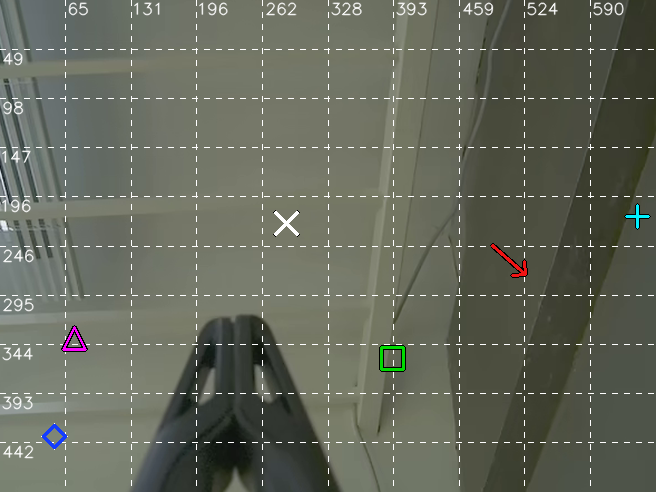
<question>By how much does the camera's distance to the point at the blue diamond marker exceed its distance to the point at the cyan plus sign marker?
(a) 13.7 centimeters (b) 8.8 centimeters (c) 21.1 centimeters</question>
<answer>c</answer>
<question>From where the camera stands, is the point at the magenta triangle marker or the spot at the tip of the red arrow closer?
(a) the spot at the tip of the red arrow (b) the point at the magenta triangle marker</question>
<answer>a</answer>
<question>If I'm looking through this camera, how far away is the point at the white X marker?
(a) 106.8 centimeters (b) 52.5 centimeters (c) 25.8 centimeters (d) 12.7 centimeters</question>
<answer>a</answer>
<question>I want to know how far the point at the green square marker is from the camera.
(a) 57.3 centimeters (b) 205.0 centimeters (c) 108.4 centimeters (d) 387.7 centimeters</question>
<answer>c</answer>
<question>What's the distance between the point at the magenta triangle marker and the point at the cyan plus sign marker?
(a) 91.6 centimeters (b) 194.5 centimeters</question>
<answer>a</answer>
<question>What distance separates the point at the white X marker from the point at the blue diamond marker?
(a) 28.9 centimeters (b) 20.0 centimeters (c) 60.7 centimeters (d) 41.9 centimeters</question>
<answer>c</answer>
